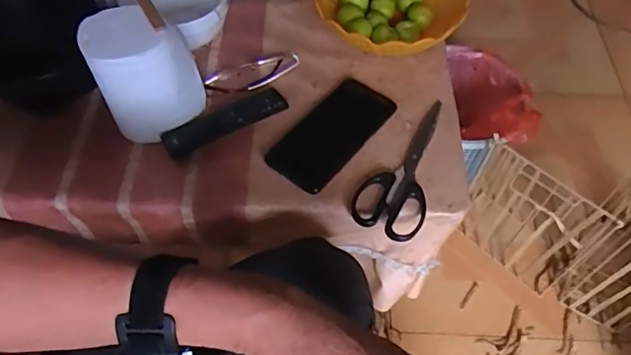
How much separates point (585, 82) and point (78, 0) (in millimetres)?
1129

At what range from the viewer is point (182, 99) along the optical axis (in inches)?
22.09

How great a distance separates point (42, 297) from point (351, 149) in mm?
365

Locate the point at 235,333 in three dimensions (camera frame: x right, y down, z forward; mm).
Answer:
(-45, 88, 291)

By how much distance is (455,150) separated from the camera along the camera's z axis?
1.919 feet

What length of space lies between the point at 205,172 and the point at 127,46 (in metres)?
0.154

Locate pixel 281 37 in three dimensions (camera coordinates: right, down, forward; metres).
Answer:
(-0.044, -0.182, 0.672)

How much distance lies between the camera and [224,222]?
0.563 metres

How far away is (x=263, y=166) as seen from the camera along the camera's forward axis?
0.569 metres

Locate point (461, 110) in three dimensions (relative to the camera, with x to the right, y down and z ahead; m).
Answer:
(0.294, -0.135, 1.037)

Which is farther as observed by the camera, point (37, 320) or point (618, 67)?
point (618, 67)

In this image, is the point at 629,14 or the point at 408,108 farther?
the point at 629,14

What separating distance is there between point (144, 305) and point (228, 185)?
26.7 centimetres

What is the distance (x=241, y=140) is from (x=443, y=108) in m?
0.245

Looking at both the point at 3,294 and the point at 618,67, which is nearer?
the point at 3,294

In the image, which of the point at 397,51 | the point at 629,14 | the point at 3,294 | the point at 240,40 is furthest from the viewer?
the point at 629,14

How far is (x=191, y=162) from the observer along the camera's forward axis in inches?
22.46

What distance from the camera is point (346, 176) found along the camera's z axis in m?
0.565

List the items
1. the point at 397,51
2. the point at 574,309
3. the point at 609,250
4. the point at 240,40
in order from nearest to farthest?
the point at 397,51
the point at 240,40
the point at 609,250
the point at 574,309

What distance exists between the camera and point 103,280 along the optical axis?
0.301 meters

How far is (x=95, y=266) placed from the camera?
0.998 feet

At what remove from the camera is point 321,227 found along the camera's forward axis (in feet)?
1.842

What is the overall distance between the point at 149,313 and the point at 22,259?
0.265 feet
